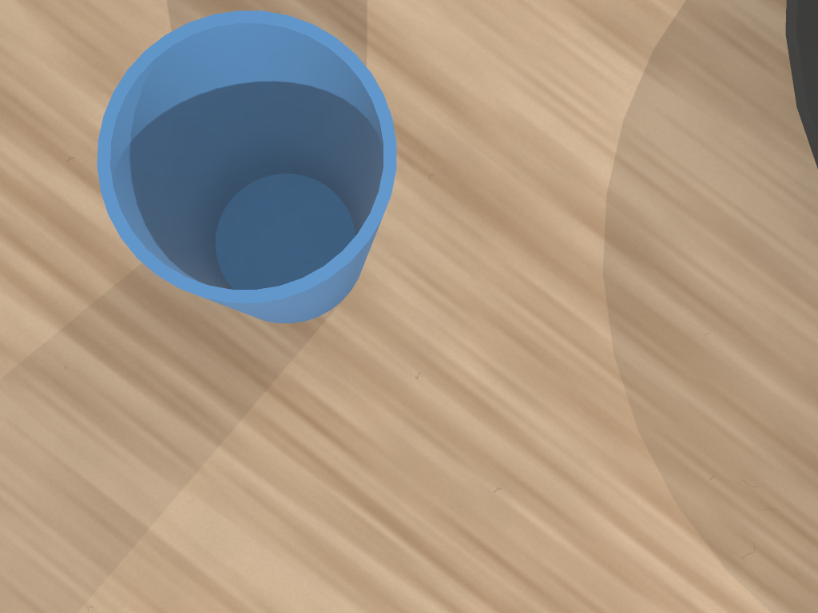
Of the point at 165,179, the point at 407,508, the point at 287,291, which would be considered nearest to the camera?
the point at 287,291

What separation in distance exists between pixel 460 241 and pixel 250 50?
0.380 ft

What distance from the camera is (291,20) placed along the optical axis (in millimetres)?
363

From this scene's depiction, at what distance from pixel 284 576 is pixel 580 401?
101 millimetres

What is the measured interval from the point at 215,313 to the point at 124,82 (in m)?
0.121

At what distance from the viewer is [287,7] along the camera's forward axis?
0.482m

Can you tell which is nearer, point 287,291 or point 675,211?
point 287,291

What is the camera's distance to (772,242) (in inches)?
18.58

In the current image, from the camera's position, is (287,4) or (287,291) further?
(287,4)

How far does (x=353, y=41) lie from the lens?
1.578 feet

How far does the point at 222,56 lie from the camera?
1.243ft

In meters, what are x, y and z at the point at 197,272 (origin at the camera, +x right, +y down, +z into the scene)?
(-0.055, -0.009, 0.413)

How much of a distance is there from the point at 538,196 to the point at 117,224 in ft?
0.520

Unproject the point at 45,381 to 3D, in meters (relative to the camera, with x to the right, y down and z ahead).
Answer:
(-0.108, 0.022, 0.467)

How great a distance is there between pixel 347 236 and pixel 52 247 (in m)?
0.089

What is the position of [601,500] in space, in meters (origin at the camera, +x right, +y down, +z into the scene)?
(0.056, 0.057, 0.461)

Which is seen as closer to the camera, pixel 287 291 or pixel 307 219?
pixel 287 291

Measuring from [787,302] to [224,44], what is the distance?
19.4 cm

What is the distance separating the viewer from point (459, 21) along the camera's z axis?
482mm

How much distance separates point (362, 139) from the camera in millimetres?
394

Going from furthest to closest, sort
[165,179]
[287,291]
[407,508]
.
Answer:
[407,508], [165,179], [287,291]

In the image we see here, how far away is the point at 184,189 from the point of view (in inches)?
16.79

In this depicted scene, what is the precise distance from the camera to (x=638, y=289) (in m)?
0.470
